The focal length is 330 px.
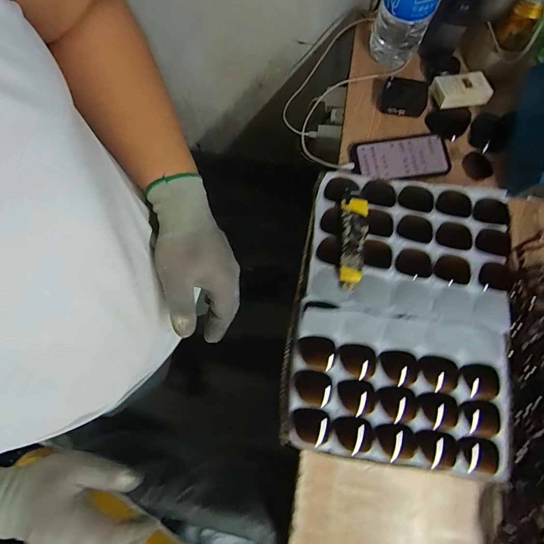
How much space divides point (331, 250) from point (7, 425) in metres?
0.409

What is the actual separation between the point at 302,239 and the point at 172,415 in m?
0.819

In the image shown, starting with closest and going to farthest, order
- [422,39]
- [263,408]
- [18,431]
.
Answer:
[18,431] < [422,39] < [263,408]

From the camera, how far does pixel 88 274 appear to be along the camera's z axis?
250 millimetres

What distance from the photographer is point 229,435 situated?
1.162m

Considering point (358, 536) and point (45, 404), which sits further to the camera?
point (358, 536)

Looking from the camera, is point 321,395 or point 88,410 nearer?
point 88,410

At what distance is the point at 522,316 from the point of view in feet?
1.659

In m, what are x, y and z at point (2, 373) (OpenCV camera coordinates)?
(-0.189, 0.071, 0.228)

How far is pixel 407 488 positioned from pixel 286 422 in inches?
8.32

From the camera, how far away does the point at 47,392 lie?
0.261 m

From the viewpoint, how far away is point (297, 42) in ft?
2.559

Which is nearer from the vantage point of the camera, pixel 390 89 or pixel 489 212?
pixel 489 212

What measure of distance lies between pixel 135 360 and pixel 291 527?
0.355m

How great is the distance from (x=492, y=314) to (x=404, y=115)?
38.4 centimetres

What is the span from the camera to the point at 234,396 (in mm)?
1274

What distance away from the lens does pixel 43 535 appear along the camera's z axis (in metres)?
0.299

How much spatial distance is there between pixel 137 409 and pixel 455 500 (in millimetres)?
1071

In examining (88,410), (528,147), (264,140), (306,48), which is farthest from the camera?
(264,140)

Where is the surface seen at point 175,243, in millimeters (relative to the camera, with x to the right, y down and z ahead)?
(-89, -26, 299)

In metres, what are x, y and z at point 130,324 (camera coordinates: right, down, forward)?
(-0.131, 0.049, 0.301)

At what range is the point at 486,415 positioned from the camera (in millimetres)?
477

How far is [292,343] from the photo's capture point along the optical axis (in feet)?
1.592
